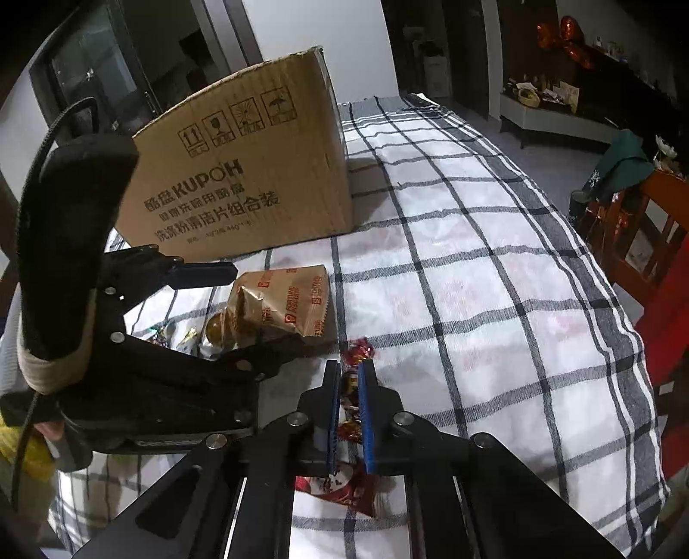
(1) How far away from the viewer does the point at (342, 343) sit (m)?
Solution: 0.165 m
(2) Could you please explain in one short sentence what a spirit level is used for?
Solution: A spirit level is used to check whether a surface is perfectly horizontal or vertical.
(3) Check if the red snack packet located at (344, 486) is closer to camera than the box located at (245, 181).
Solution: yes
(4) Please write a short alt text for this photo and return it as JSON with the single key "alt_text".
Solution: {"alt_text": "A black gripper reaching over a checked tablecloth with small wrapped items and a cardboard box"}
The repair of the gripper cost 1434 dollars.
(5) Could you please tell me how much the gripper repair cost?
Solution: 1434 dollars
(6) I'd like the distance from the camera to the point at (525, 104). Answer in m.
Solution: 1.226 m
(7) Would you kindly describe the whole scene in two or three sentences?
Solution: A black gripper reaches over a table covered with a white cloth with dark checks. Small shiny wrapped items and a brown packet lie on the cloth, with a printed cardboard box behind them. A wooden chair stands to the right, and a darker part of the room is visible in the background.
(8) How far back from the lens is the point at (514, 170) (m)?
Solution: 0.227 m
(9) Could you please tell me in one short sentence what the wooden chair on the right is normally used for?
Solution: It is normally used for sitting on.
